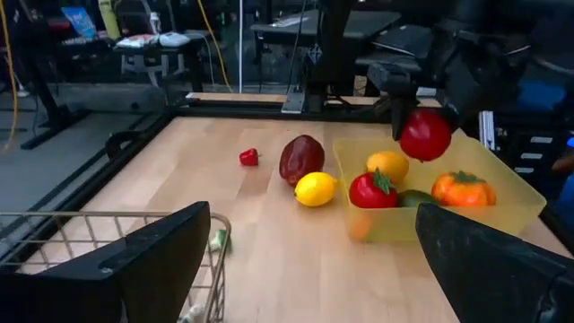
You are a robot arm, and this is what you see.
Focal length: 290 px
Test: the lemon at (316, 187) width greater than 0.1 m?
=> No
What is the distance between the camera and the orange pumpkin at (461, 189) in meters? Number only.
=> 0.40
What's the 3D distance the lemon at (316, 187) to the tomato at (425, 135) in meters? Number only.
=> 0.17
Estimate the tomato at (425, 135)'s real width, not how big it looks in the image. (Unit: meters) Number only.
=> 0.06
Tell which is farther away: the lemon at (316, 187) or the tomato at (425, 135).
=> lemon
